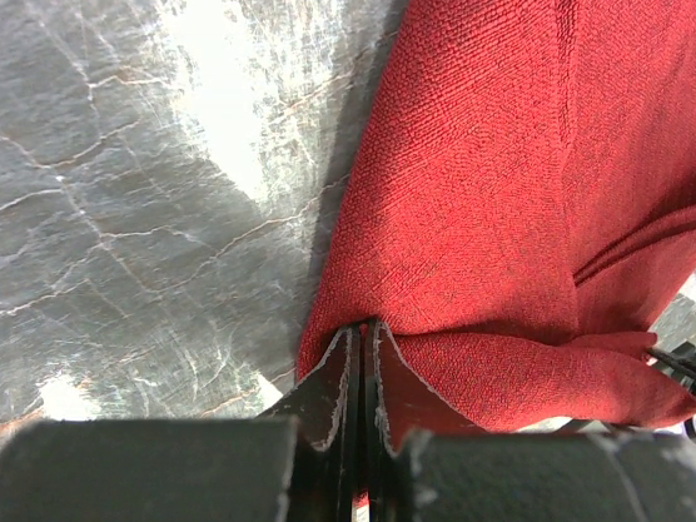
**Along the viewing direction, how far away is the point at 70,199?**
9.4 cm.

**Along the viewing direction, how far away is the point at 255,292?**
12.7 cm.

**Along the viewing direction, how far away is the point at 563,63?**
13.2 cm.

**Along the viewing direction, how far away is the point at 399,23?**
11.1 cm.

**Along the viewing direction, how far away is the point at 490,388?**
16.7 cm.

